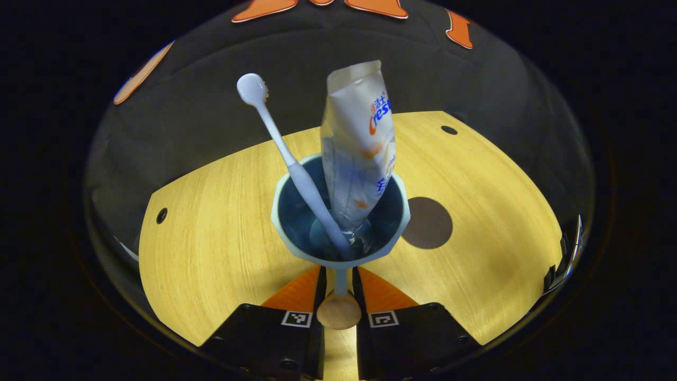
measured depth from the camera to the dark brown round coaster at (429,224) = 23.3 cm.
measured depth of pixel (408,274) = 19.0 cm.
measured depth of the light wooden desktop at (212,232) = 25.5 cm.
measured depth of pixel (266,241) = 24.2 cm.
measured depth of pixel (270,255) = 22.5 cm.
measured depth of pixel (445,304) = 15.0 cm.
